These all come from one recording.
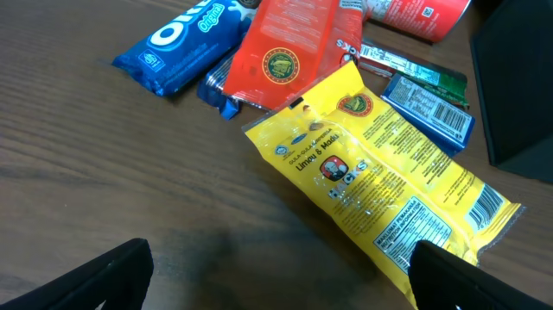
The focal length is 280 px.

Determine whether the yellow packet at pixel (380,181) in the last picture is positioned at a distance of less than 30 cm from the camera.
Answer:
yes
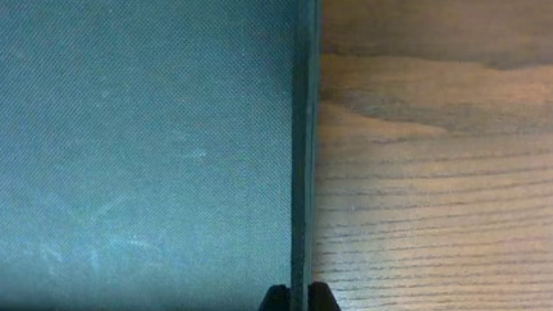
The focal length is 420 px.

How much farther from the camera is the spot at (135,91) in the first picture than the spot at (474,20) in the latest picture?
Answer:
9.9 cm
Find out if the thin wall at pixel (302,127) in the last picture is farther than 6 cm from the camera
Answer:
yes
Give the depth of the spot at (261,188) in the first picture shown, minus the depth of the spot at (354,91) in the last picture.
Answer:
6.6 cm
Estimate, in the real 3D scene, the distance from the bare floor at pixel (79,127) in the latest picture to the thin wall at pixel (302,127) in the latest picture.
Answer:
7.4 cm
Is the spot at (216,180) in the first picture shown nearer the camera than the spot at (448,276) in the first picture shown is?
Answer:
no
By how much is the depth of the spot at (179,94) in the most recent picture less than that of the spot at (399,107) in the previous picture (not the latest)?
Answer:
9.2 cm
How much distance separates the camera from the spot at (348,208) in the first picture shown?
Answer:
17.7 cm
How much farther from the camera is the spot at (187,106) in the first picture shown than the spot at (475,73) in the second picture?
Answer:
9.5 cm
